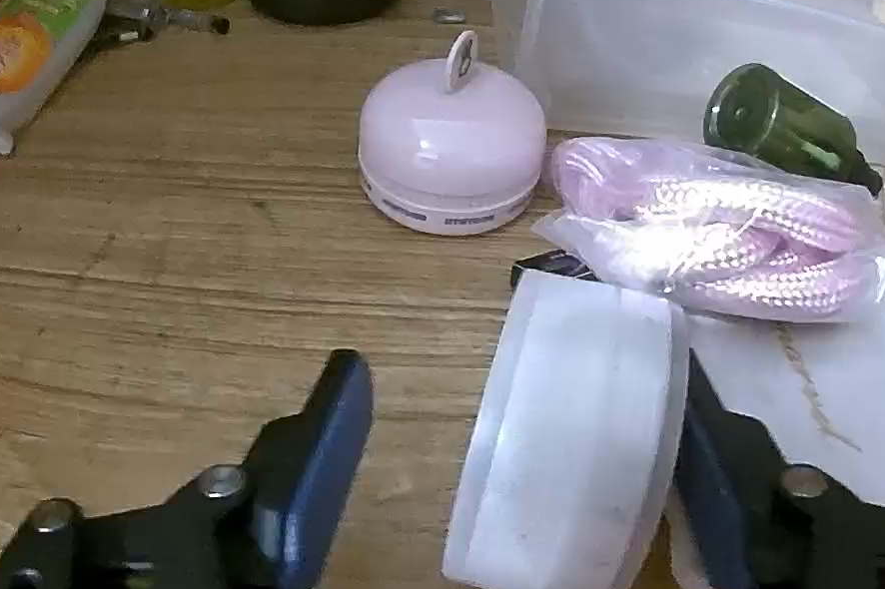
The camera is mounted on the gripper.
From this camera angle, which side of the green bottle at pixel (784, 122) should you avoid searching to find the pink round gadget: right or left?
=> right
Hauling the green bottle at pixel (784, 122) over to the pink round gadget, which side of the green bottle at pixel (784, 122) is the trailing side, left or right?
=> right
